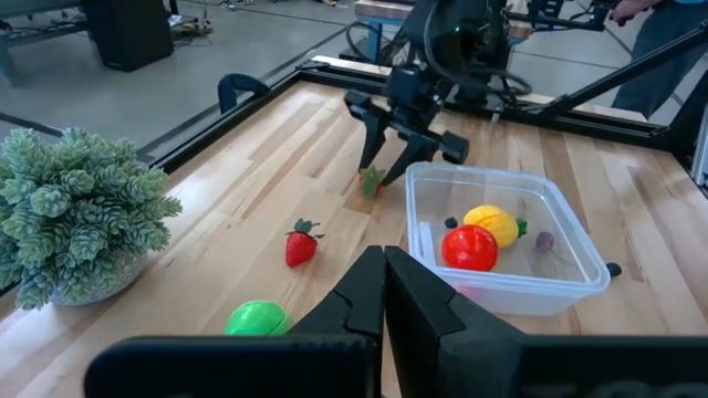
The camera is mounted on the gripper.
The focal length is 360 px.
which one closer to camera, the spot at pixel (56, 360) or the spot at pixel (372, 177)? the spot at pixel (56, 360)
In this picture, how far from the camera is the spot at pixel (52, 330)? around 0.296 m
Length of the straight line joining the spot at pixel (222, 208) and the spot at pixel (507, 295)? around 0.327 m
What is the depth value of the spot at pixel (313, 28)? around 4.560 m
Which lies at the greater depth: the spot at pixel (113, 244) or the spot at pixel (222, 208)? the spot at pixel (222, 208)
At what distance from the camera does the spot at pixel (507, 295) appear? around 0.322 m
